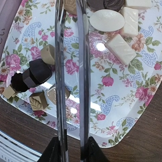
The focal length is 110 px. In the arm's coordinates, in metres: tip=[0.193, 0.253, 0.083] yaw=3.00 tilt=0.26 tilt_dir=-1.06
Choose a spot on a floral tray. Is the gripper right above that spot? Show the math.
Floral tray: pixel (123, 91)
Going straight down, the gripper lands at: (72, 141)
Error right in the picture ≈ 0.059 m
Error up in the picture ≈ 0.028 m
Picture right, in the arm's axes = (cos(yaw), sin(yaw)) = (cos(3.00), sin(3.00)) = (-0.990, 0.141)
Picture up, in the arm's axes = (-sin(yaw), cos(yaw)) = (-0.141, -0.990)
Move = error right × picture right + error up × picture up = 0.059 × (-0.990, 0.141) + 0.028 × (-0.141, -0.990) = (-0.062, -0.019) m
Target = tip + move = (0.193, 0.253) + (-0.062, -0.019) = (0.131, 0.234) m
Length of the move = √((-0.062)² + (-0.019)²) = 0.065 m
Lined up (within 0.02 m)? 0.065 ≥ 0.02, so no
